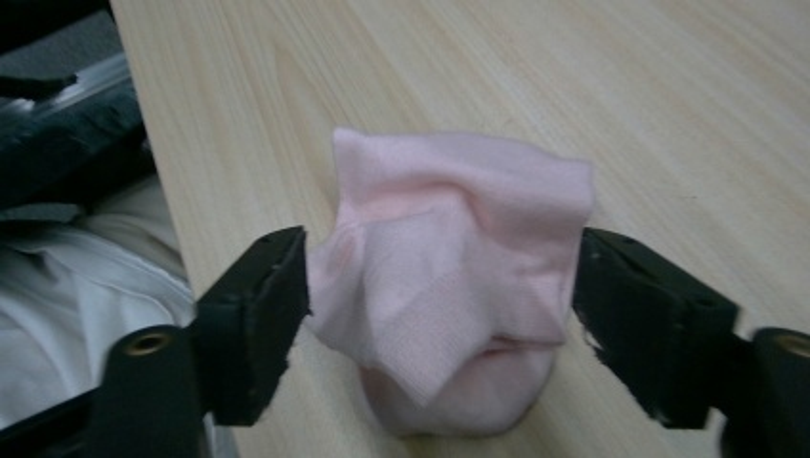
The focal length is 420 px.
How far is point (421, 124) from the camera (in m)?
0.16
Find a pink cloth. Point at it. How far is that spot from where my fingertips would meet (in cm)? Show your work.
Where the fingertips would meet: pixel (437, 252), depth: about 11.2 cm
Pink cloth: pixel (442, 266), depth: about 10.5 cm
Forward = object depth - fingertip depth = 10.5 - 11.2 = -0.7 cm
Right of the fingertips: about 0.1 cm
Down from the fingertips: about 0.3 cm
Straight-line distance = sqrt(forward^2 + right^2 + down^2) = sqrt((-0.7)^2 + 0.1^2 + 0.3^2) = 0.8 cm
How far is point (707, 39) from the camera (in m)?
0.15
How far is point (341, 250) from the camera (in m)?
0.12
